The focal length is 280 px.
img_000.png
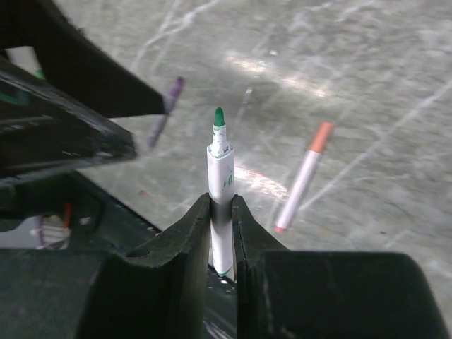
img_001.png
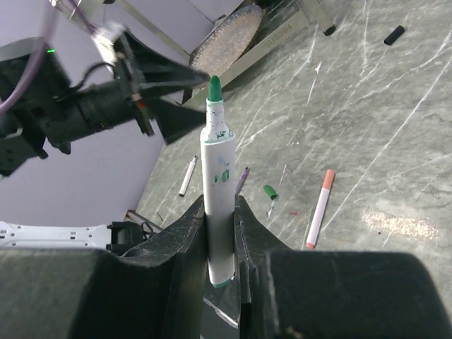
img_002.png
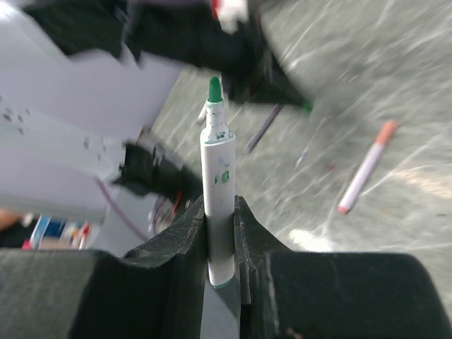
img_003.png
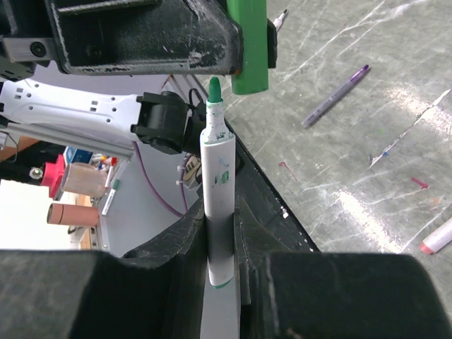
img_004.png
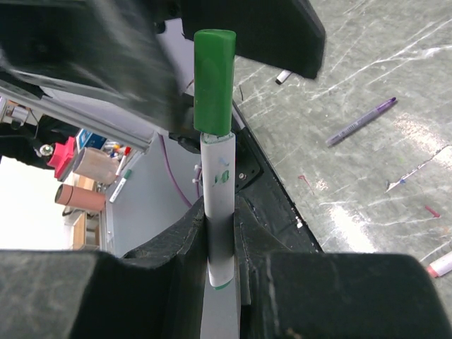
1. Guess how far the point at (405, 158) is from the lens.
roughly 13.1 inches
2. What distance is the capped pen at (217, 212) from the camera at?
roughly 4.3 inches
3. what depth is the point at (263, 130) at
roughly 20.1 inches
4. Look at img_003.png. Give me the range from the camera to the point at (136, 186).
roughly 28.6 inches
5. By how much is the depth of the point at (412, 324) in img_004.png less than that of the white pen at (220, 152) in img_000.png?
3.6 inches
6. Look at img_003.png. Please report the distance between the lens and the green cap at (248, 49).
roughly 3.3 inches
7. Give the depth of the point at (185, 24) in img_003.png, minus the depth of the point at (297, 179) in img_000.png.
-7.7 inches
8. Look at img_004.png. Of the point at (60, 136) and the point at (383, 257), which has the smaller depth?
the point at (383, 257)
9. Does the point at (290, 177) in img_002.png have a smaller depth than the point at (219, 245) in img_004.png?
no
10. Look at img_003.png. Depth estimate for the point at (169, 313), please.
roughly 2.4 inches
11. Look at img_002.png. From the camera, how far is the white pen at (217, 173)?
roughly 4.2 inches
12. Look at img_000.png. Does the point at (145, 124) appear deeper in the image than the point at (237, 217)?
yes
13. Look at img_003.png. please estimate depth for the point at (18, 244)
roughly 90.3 inches
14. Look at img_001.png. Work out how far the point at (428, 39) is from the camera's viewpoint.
roughly 15.9 inches
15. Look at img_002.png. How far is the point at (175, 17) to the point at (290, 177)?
roughly 10.2 inches
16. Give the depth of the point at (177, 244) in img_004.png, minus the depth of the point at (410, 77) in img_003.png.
-8.5 inches
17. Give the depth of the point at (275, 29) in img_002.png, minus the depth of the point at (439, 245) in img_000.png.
11.6 inches
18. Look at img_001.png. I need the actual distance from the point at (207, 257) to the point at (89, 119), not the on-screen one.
roughly 11.0 inches
